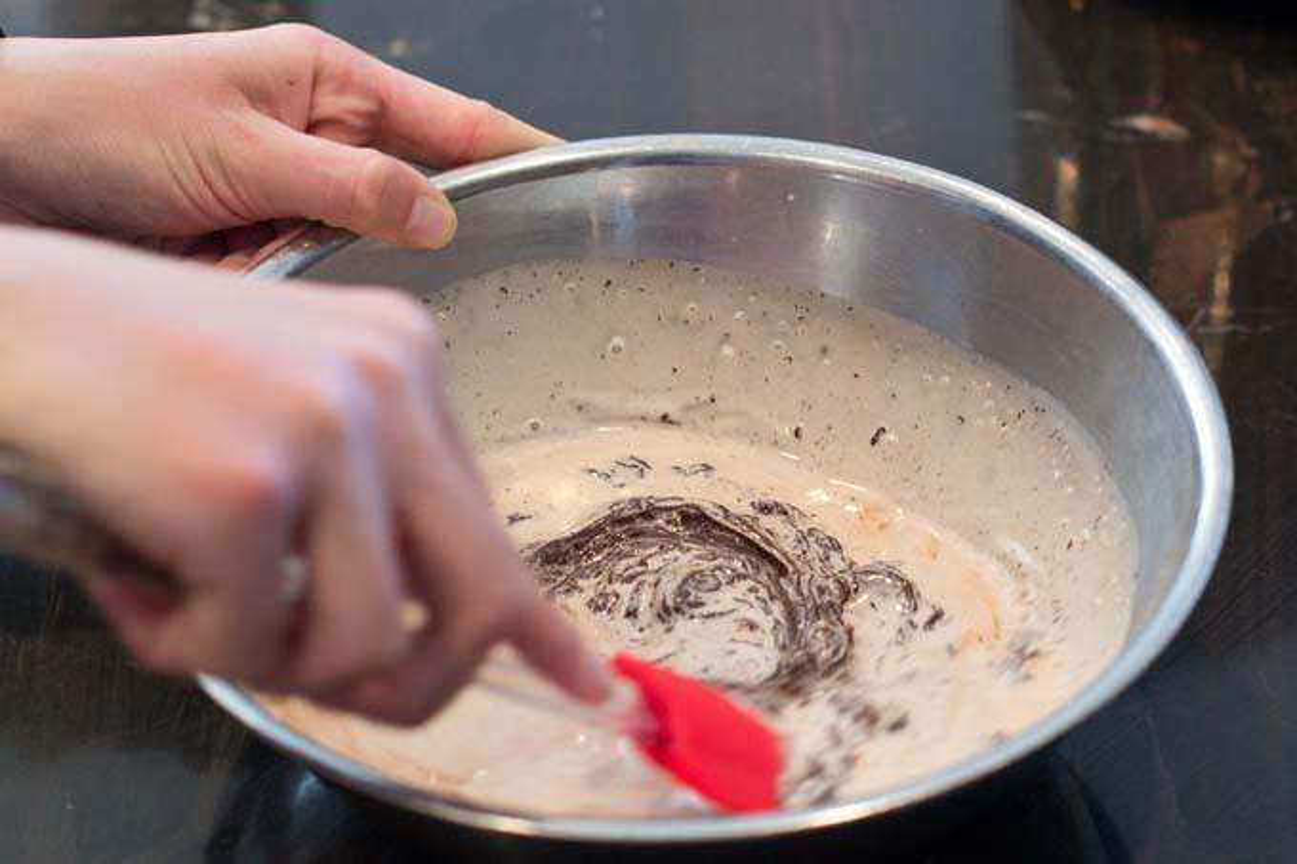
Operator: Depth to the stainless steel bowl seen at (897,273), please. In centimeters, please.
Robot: The stainless steel bowl seen at (897,273) sits about 71.4 cm away.
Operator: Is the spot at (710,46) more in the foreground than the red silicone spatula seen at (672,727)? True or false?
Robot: false
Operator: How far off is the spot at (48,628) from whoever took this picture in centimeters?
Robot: The camera is 68.7 cm from the spot at (48,628).
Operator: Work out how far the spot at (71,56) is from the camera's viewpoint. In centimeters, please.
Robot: That's 69.5 cm.
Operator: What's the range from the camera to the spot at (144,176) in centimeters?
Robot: Close to 69.6 cm.
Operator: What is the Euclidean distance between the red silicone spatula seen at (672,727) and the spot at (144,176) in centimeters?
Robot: That's roughly 24.8 cm.
